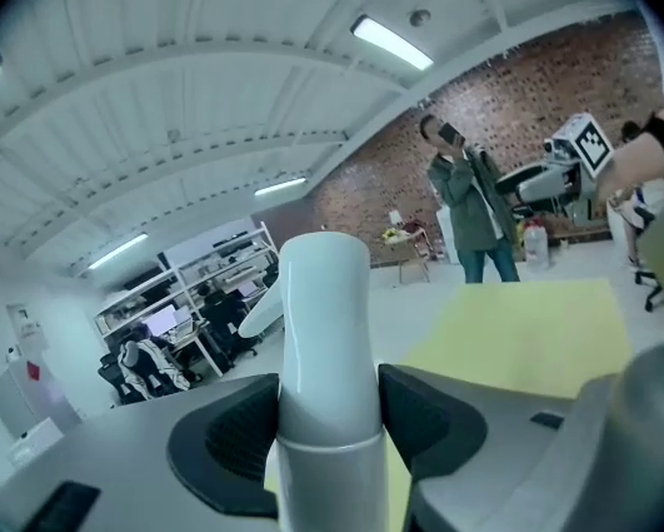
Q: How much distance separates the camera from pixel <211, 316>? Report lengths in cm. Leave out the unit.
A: 221.3
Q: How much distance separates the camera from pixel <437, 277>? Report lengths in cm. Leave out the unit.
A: 253.6
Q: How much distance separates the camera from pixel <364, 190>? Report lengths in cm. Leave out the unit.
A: 349.4
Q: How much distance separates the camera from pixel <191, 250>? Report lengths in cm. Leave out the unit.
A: 485.7
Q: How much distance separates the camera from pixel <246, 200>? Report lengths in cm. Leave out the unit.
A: 379.2
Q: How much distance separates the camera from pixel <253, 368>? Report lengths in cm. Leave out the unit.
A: 213.7
